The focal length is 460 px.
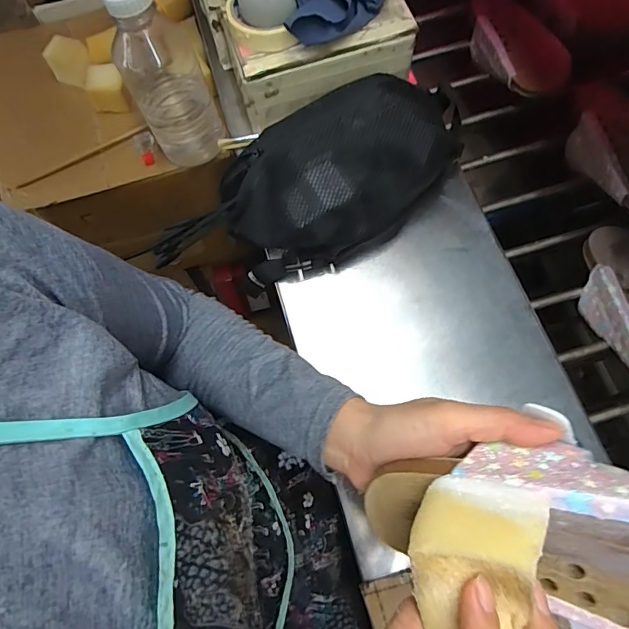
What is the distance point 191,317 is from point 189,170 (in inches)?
14.10

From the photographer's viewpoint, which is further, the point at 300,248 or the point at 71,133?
the point at 71,133

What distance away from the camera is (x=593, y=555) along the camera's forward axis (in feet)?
0.714

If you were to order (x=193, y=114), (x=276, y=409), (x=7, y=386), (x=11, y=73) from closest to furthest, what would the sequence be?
(x=7, y=386), (x=276, y=409), (x=193, y=114), (x=11, y=73)

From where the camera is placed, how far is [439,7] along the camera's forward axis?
0.699m

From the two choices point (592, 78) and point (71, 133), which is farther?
point (71, 133)

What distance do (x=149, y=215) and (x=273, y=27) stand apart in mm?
341

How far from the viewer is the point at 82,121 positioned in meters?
0.687

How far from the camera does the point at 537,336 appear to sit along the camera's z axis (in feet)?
1.478

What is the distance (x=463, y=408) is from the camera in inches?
9.90

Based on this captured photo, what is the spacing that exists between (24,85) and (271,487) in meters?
0.690

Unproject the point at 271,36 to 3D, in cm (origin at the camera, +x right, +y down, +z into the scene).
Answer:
(-4.5, -28.4, 46.9)

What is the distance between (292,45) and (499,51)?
0.945 ft

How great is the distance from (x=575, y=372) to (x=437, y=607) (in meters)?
0.669

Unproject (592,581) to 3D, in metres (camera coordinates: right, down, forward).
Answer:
(0.131, 0.126, 0.223)

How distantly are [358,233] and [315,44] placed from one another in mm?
199

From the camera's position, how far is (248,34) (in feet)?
1.545

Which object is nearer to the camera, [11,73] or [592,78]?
[592,78]

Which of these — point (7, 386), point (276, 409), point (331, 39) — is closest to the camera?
point (7, 386)

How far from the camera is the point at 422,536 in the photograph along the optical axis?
0.670ft

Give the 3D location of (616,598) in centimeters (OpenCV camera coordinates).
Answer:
(14.1, 13.3, 22.1)

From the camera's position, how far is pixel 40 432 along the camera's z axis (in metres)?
0.182

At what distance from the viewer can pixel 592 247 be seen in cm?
49.8
